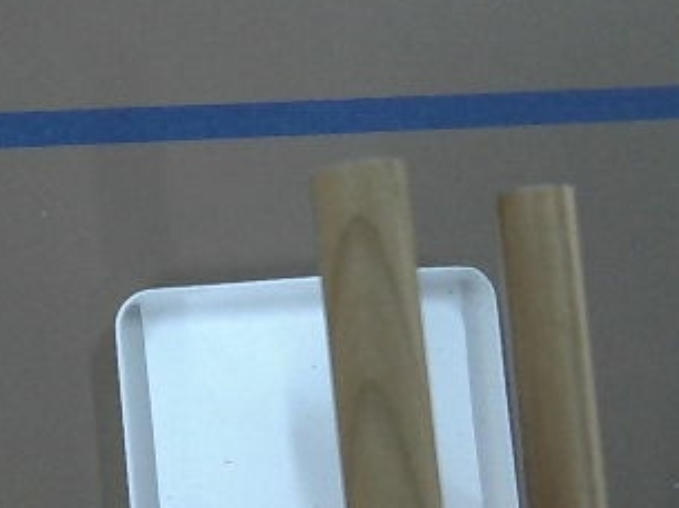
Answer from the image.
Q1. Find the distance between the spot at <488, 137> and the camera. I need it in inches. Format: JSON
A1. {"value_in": 12.3}

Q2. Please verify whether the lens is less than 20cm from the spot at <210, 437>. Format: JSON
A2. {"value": false}

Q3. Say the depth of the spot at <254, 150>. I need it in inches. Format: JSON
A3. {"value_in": 11.7}

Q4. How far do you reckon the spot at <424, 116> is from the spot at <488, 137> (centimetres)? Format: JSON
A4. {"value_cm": 2.0}

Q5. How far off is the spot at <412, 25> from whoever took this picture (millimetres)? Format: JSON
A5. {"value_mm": 313}

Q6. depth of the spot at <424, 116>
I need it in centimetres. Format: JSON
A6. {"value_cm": 30.9}

